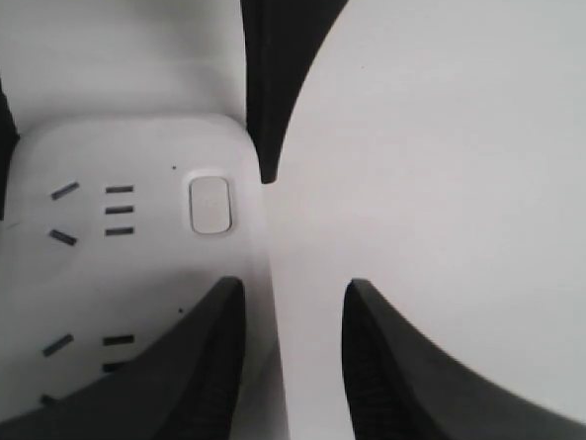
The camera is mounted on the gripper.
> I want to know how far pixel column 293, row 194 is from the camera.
Somewhere near 0.170 metres.
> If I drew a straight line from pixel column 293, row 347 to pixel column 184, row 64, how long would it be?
About 0.108 metres.
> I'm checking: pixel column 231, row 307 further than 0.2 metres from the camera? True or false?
false
